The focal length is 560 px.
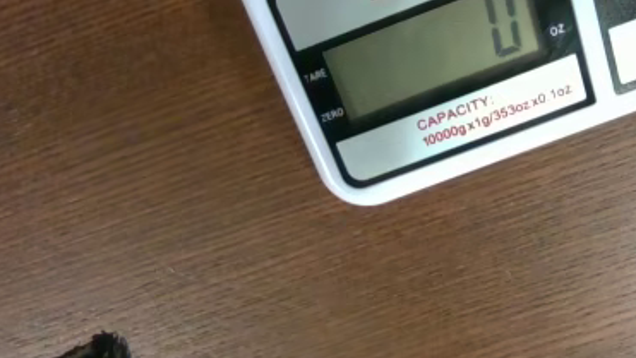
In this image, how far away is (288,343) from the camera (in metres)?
0.180

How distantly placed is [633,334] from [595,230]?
0.039 m

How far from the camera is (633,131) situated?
15.1 cm

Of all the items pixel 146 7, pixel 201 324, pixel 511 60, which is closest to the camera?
pixel 511 60

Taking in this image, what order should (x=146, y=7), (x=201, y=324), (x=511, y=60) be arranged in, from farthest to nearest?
1. (x=201, y=324)
2. (x=146, y=7)
3. (x=511, y=60)

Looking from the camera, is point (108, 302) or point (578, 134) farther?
point (108, 302)

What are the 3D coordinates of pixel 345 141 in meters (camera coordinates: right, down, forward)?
(0.008, -0.010, 0.145)

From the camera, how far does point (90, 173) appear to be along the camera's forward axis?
0.175 metres

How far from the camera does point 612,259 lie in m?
0.160

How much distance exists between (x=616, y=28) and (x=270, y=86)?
9.4 centimetres

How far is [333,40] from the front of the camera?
13.7cm

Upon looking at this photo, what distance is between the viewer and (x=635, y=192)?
0.155 meters

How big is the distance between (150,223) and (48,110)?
0.042 meters

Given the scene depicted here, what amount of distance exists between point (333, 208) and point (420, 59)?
5.4 centimetres

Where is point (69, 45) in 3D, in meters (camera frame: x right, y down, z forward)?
(-0.068, -0.037, 0.166)

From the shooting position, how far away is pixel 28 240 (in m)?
0.182

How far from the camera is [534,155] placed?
0.156 meters

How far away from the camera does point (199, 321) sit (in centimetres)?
18.2

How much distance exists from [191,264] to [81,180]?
0.131 feet

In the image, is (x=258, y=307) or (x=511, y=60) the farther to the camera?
(x=258, y=307)

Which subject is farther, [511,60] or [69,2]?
[69,2]

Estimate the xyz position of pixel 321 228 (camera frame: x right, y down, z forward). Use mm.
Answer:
(2, 15, 170)

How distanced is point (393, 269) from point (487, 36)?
75mm
